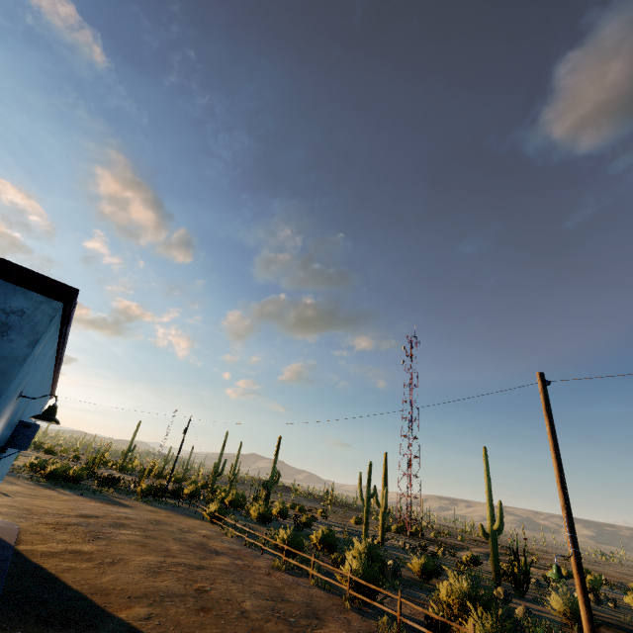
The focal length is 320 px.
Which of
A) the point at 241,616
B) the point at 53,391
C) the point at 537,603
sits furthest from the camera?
the point at 537,603

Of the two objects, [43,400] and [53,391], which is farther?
[53,391]

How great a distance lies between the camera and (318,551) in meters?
23.4

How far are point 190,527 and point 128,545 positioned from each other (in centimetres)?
1003

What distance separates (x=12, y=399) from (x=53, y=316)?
1.54m

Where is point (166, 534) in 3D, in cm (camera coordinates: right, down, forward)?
(-803, 1169, 1697)

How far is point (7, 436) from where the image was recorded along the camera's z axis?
22.0 feet

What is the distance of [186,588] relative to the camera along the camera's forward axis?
9.34m

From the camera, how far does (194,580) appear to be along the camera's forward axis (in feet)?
34.2

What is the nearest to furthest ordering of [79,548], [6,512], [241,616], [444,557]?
[241,616] < [79,548] < [6,512] < [444,557]

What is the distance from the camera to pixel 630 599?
33.8 m

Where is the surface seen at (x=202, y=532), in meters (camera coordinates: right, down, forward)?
(-7.40, 14.00, 20.50)

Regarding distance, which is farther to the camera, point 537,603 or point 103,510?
point 537,603

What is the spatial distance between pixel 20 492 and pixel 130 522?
32.7 ft

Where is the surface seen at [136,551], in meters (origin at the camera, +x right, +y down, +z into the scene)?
(-7.06, 9.24, 12.45)

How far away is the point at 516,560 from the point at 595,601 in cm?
1215

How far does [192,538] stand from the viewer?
17.7 metres

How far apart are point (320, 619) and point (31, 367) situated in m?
10.7

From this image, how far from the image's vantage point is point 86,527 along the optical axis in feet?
48.4

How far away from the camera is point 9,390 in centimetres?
422

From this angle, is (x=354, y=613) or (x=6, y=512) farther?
(x=6, y=512)

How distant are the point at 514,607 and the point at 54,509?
2807 centimetres

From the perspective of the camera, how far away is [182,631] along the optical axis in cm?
691
